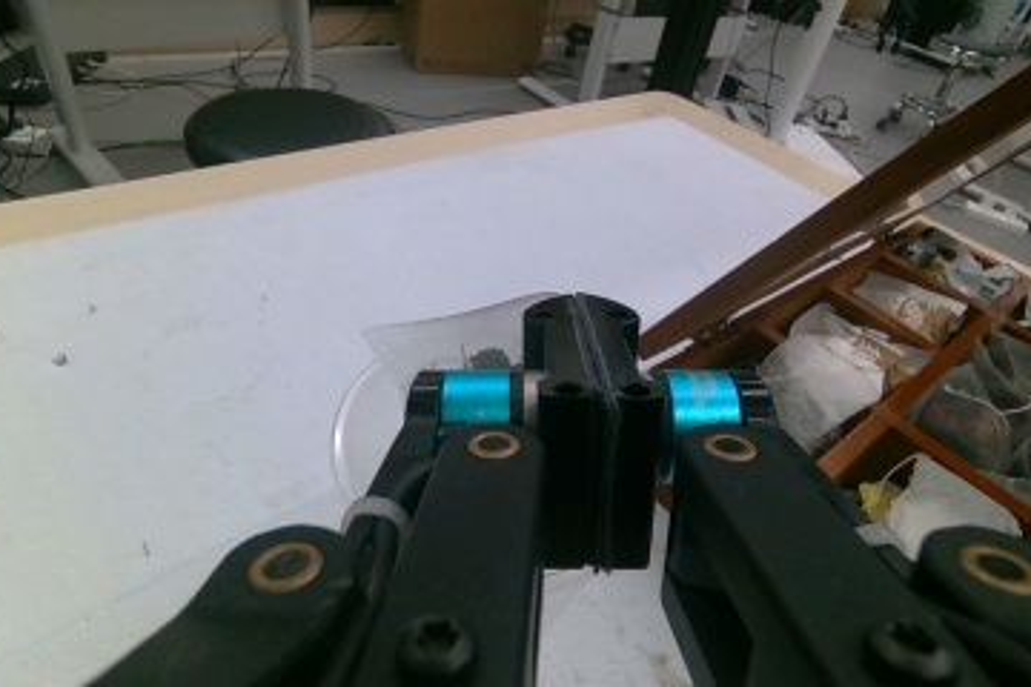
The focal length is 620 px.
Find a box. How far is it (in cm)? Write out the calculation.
Location: (468, 35)
Edges: (402, 38), (542, 38)
Size in pixels = 542 − 402 = 140 px
True size ≈ 55.7 cm
Distance = focal length × true size / size in pixels = 620 × 55.7 / 140 = 246.7 cm
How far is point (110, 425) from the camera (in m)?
0.232
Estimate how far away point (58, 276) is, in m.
0.287
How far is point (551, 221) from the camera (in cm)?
39.8
